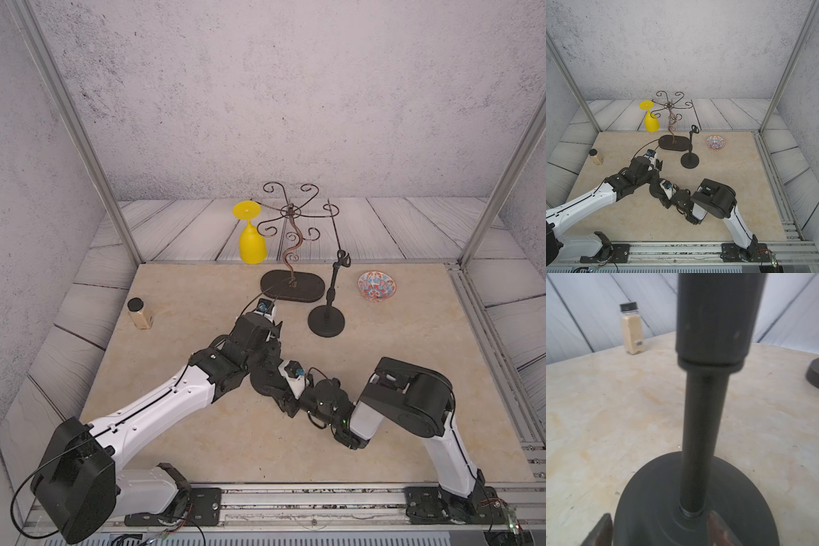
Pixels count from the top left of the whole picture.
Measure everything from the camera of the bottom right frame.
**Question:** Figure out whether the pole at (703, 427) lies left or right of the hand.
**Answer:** right

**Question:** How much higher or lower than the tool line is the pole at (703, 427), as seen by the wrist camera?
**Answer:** up by 53 millimeters

